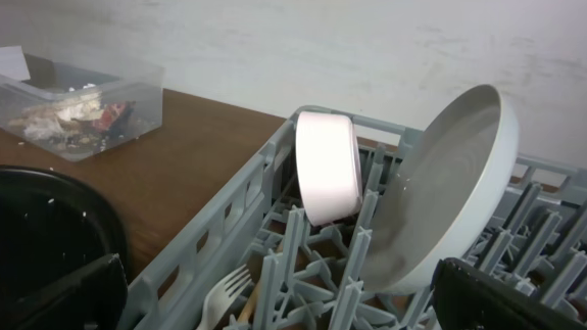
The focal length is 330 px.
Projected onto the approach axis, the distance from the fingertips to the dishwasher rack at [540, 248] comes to 6.9 in.
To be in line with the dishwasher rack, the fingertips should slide 9.7 in right.
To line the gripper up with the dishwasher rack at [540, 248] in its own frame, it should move 9.7 in right and 5.6 in down.
